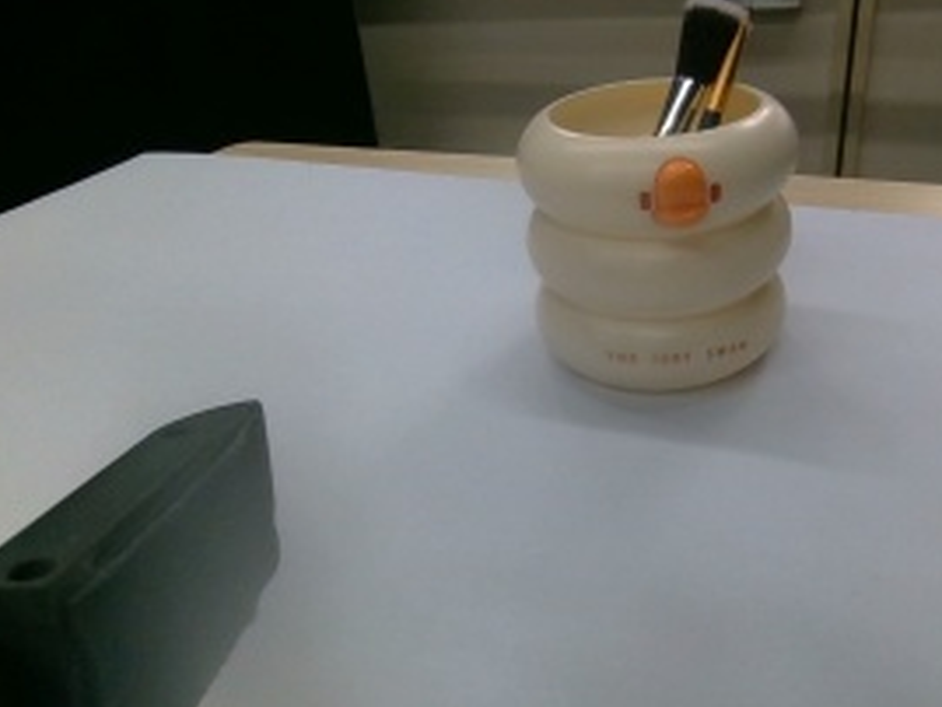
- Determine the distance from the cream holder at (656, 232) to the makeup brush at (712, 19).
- Estimated: 95 millimetres.
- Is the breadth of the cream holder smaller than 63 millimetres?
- no
